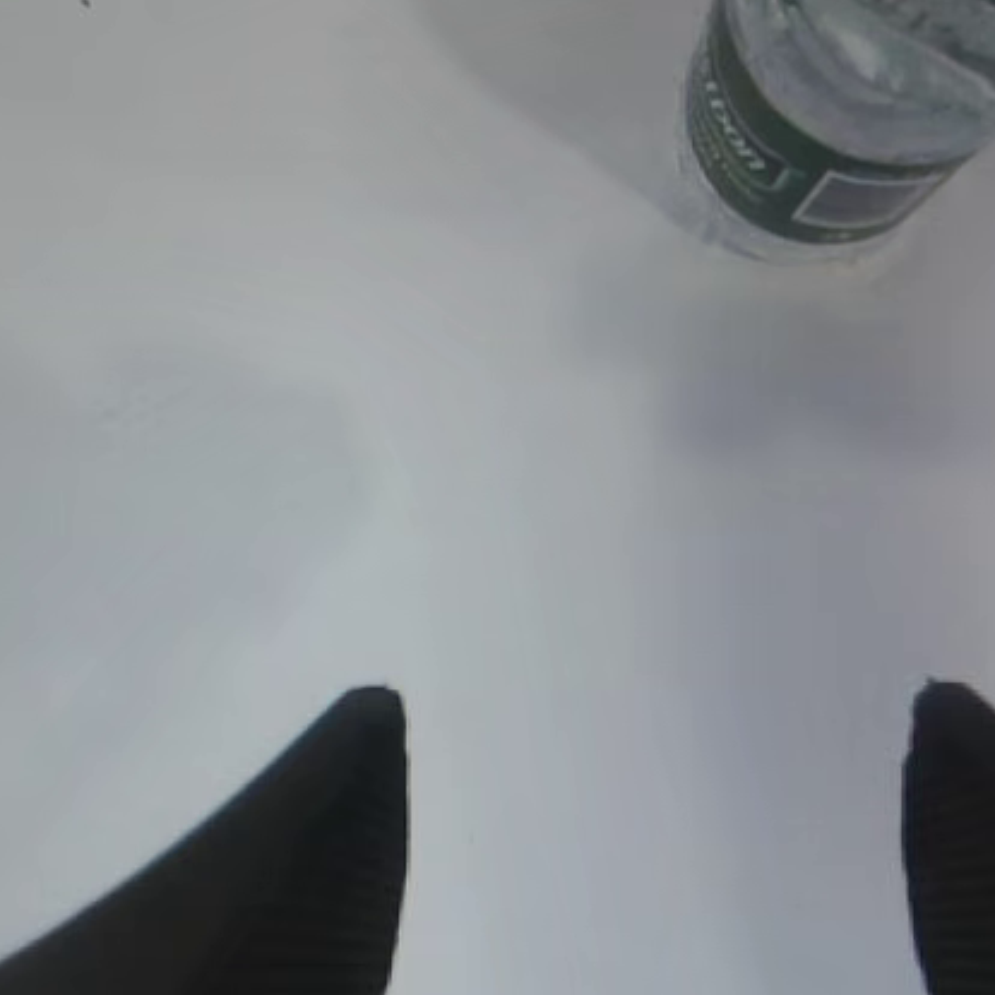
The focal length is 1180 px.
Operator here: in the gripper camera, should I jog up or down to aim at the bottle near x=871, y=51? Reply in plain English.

I'd say up.

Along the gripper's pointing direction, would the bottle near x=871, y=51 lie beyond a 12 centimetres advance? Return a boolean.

False

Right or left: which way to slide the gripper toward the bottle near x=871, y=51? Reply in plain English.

I'd say right.

